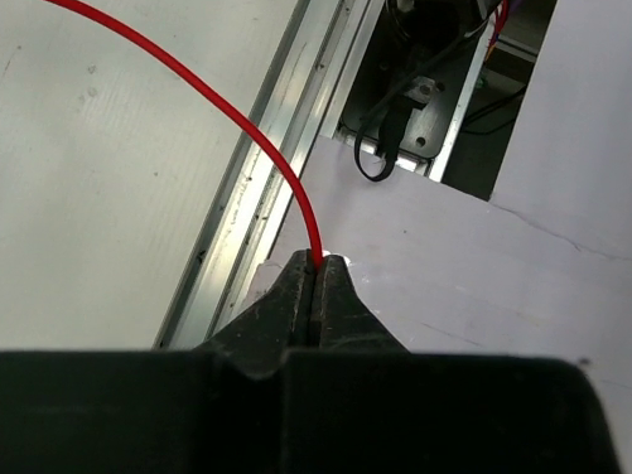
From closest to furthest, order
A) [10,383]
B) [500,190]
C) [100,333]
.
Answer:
[10,383] < [100,333] < [500,190]

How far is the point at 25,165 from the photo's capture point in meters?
0.318

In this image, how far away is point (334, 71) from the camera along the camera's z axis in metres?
0.338

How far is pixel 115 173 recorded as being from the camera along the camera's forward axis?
12.64 inches

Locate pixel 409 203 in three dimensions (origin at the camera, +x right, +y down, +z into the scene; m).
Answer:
(0.063, -0.022, 0.329)

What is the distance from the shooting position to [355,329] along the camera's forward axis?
0.094m

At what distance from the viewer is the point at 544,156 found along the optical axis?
33.9 centimetres

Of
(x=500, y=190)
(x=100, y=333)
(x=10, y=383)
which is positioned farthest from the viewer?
(x=500, y=190)

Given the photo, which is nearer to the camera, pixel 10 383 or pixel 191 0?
pixel 10 383

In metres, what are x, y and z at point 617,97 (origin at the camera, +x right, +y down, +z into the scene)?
(0.219, -0.101, 0.343)

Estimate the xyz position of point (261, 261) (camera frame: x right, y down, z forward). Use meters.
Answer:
(-0.035, 0.016, 0.322)

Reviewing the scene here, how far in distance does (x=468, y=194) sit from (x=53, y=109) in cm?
27.8

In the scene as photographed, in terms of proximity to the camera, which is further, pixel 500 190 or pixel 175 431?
pixel 500 190

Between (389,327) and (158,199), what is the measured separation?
170mm

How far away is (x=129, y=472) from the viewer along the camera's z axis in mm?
32

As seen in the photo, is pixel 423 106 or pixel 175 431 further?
pixel 423 106

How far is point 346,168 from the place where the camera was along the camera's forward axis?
327 millimetres

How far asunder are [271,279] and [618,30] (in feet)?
1.009

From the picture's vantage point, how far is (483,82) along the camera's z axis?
341mm

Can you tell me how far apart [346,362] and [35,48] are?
0.366 meters

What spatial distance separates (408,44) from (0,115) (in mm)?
268

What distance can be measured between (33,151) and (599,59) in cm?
39.4

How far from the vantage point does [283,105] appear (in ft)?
1.090
